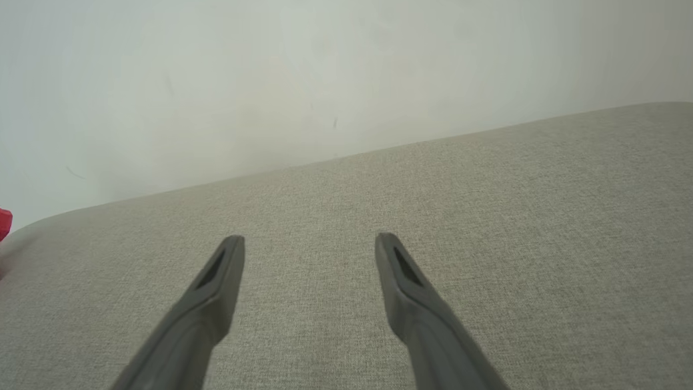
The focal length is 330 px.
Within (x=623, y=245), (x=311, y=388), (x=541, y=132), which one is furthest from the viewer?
(x=541, y=132)

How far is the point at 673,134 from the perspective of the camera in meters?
0.295

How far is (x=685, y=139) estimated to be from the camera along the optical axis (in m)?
0.285

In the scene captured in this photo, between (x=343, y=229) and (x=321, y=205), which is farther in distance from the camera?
(x=321, y=205)

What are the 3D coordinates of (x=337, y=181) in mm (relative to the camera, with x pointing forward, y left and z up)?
(337, 10, 13)

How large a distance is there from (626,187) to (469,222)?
11.2 centimetres

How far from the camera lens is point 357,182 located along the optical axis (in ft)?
1.061

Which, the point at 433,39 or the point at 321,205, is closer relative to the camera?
the point at 321,205

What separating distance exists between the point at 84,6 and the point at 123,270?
458 mm

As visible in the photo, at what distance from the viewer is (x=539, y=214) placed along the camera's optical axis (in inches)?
9.08

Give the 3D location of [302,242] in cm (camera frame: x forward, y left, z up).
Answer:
(25.4, 3.5, -3.8)

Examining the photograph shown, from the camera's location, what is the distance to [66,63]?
512 mm

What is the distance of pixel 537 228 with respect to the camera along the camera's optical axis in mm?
219

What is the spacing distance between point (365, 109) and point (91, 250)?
41.0cm

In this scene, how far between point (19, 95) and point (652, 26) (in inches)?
39.64

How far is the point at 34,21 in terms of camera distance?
483mm

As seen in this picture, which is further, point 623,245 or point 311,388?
point 623,245

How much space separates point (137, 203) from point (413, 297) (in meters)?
0.438

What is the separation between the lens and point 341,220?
269mm

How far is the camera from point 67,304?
0.248 metres

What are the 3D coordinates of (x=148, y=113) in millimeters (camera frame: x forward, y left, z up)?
(546, 345, 143)

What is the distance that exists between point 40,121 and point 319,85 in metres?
0.542

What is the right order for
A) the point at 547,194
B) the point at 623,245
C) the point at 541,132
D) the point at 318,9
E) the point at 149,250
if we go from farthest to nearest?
1. the point at 318,9
2. the point at 541,132
3. the point at 149,250
4. the point at 547,194
5. the point at 623,245
